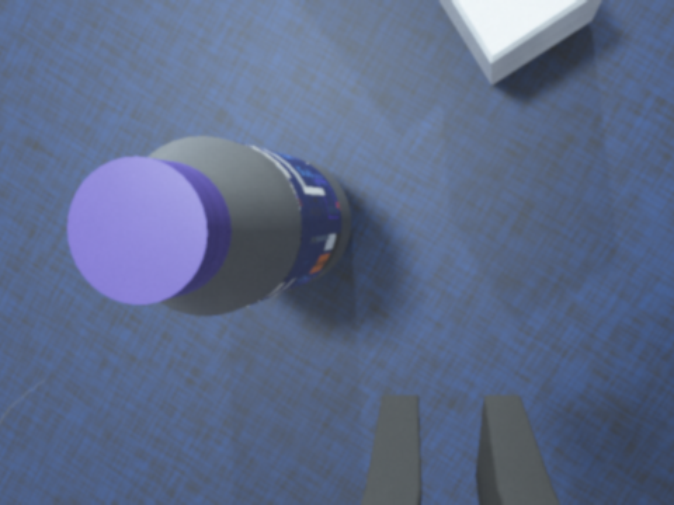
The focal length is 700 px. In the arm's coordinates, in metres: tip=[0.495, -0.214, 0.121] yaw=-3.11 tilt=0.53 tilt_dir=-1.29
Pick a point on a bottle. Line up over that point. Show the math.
Bottle: at (207, 226)
Where the gripper would land: (473, 320)
Offset right in the image ≈ -0.050 m
Offset up in the image ≈ 0.034 m
Image right, in the arm's axes = (cos(yaw), sin(yaw)) = (cos(-3.11), sin(-3.11)) = (-1.000, -0.032)
Image up, in the arm's axes = (-sin(yaw), cos(yaw)) = (0.032, -1.000)
Move = offset right × image right + offset up × image up = -0.050 × (-1.000, -0.032) + 0.034 × (0.032, -1.000) = (0.051, -0.032) m
New position = tip + move = (0.495, -0.214) + (0.051, -0.032) = (0.546, -0.246) m
Distance to move = √(0.051² + (-0.032)²) = 0.060 m
Already lined up (within 0.02 m)? 0.060 ≥ 0.02, so no
